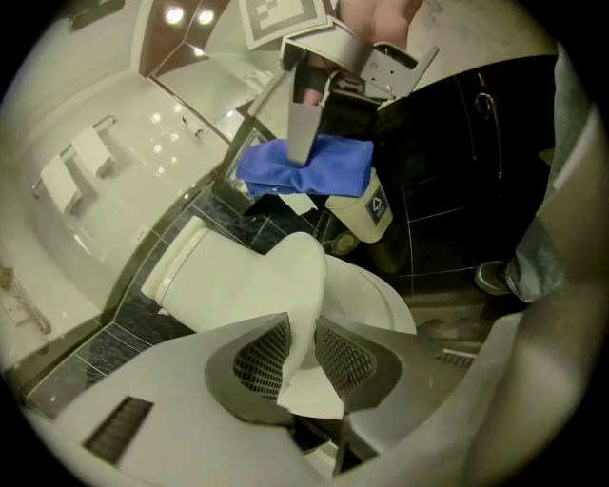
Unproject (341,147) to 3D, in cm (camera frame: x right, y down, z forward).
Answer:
(4.2, -10.0, 13.3)

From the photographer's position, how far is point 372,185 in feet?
1.896

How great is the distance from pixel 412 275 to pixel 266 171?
2.131 ft

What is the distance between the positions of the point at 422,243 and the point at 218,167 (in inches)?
45.59

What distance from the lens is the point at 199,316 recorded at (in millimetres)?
428

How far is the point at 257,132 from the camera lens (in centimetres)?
36.5

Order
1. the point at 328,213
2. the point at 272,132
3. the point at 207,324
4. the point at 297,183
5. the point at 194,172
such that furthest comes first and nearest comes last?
the point at 328,213 → the point at 194,172 → the point at 207,324 → the point at 272,132 → the point at 297,183

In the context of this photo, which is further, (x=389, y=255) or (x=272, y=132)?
(x=389, y=255)

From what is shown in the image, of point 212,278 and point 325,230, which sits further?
point 325,230

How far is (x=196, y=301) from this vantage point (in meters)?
0.429

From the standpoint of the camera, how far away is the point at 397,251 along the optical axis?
615 mm

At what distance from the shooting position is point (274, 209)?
0.973 meters

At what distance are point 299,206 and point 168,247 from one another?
0.601m

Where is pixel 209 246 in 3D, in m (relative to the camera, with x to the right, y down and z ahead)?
(-0.355, 0.020, 0.501)

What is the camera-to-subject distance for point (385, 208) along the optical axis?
65.9cm

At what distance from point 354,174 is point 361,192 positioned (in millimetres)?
19

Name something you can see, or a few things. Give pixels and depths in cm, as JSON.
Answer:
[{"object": "cloth", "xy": [319, 167], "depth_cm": 14.6}]

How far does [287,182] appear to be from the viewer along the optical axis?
6.33 inches
